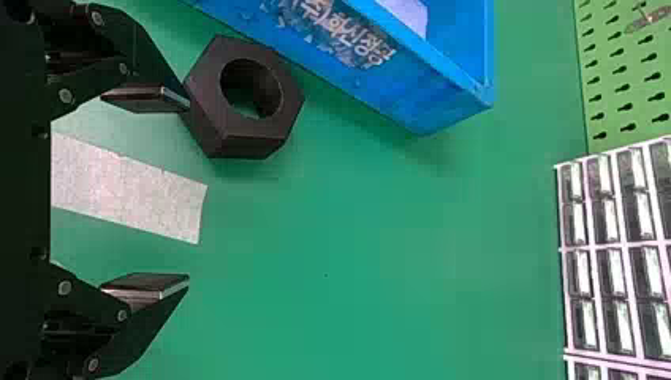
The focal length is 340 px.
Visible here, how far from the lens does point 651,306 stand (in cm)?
46.2

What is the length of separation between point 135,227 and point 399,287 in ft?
0.862

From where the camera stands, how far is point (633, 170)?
52.8cm

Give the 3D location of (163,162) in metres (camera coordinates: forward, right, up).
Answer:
(0.268, -0.136, 0.024)

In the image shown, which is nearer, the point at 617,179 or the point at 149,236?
the point at 149,236

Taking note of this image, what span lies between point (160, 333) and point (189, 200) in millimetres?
100

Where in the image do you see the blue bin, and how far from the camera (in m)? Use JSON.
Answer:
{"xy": [442, 108], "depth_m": 0.375}

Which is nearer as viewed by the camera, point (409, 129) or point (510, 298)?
point (409, 129)

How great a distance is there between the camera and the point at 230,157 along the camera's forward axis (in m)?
0.290

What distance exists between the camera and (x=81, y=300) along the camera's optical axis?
0.302 ft

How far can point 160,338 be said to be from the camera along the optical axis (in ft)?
0.797

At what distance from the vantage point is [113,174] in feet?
0.808

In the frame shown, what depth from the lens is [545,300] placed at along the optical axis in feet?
1.748

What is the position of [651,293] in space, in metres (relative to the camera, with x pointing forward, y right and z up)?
(0.466, 0.433, -0.139)

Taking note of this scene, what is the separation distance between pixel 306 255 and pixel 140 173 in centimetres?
15.4

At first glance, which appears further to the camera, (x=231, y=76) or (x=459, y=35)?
(x=459, y=35)

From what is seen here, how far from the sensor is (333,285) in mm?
329

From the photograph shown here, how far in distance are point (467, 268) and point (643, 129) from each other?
1.787 feet
